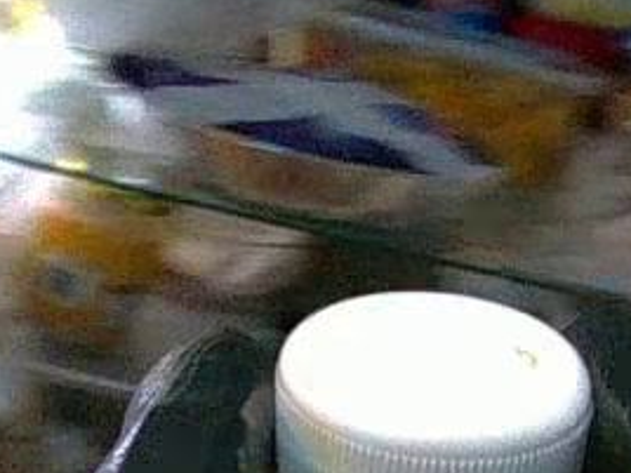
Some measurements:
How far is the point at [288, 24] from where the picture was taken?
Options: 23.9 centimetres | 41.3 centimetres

41.3 centimetres

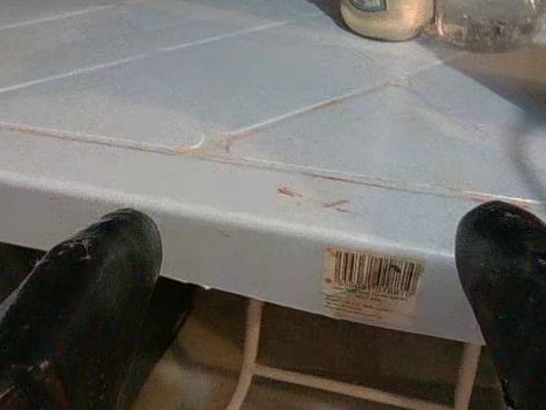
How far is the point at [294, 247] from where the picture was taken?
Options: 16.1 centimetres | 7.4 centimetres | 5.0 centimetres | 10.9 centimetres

16.1 centimetres

